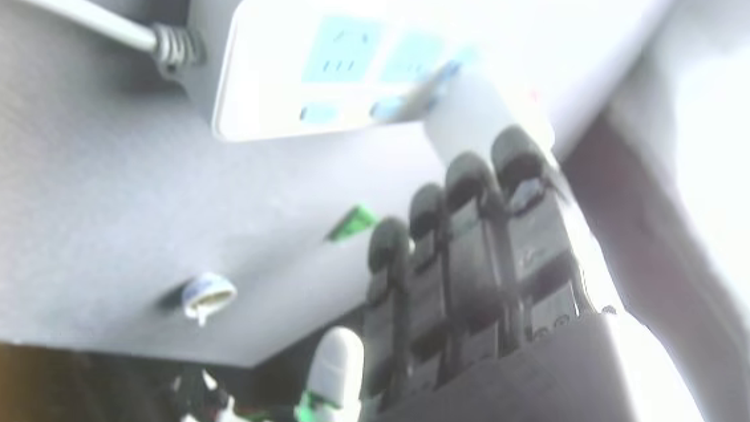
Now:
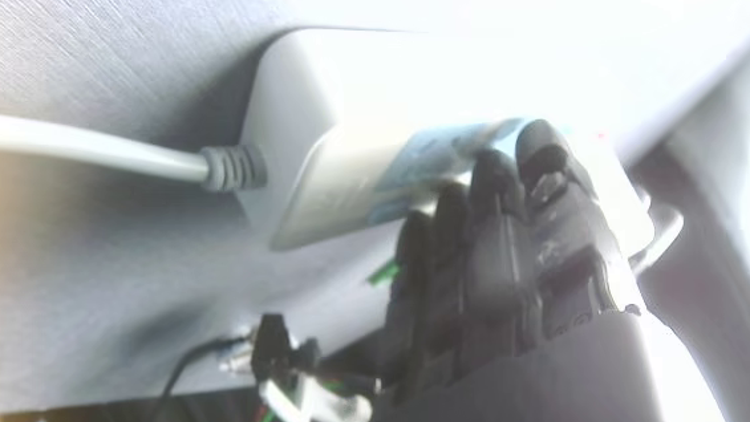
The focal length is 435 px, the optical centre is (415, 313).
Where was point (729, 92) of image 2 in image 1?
[652, 60]
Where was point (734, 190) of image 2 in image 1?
[670, 155]
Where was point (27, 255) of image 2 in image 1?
[6, 132]
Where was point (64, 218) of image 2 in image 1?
[38, 95]
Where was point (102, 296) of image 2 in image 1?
[72, 200]
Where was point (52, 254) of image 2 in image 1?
[27, 135]
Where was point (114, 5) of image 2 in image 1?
out of view
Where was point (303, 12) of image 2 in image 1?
out of view
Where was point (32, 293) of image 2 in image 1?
[9, 181]
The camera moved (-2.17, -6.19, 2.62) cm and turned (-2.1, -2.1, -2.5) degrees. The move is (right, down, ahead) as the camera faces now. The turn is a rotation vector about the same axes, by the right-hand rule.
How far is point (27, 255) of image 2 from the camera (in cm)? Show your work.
Match in image 1: (6, 132)
Lens distortion: too large to triangulate
Depth ≈ 13.6 cm
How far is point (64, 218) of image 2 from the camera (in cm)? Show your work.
Match in image 1: (38, 95)
Lens distortion: too large to triangulate
Depth ≈ 13.0 cm
